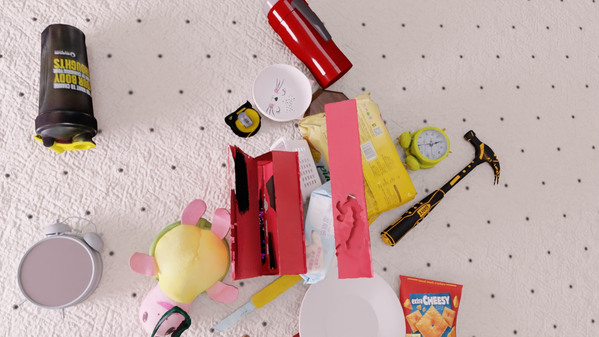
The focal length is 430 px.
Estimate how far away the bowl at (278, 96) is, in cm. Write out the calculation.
Opposite edges: (252, 92), (312, 92)
Actual size parallel to the image plane ≈ 11.9 cm
Apparent size = 312 − 252 = 60 px
Distance from the camera = focal length × actual size ÷ apparent size = 430 × 11.9 ÷ 60 = 85.3 cm
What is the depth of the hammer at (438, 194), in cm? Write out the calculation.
Opposite edges: (480, 140), (391, 246)
Actual size parallel to the image plane ≈ 28.3 cm
Apparent size = √((480 − 391)² + (246 − 140)²) = 138 px
Distance from the camera = focal length × actual size ÷ apparent size = 430 × 28.3 ÷ 138 = 88.2 cm
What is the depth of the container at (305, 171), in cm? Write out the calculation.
Opposite edges: (282, 136), (316, 188)
Actual size parallel to the image plane ≈ 11.7 cm
Apparent size = √((316 − 282)² + (188 − 136)²) = 62 px
Distance from the camera = focal length × actual size ÷ apparent size = 430 × 11.7 ÷ 62 = 81.1 cm
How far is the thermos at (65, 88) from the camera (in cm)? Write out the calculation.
Opposite edges: (68, 24), (62, 152)
Actual size parallel to the image plane ≈ 22.4 cm
Apparent size = √((68 − 62)² + (152 − 24)²) = 128 px
Distance from the camera = focal length × actual size ÷ apparent size = 430 × 22.4 ÷ 128 = 75.2 cm
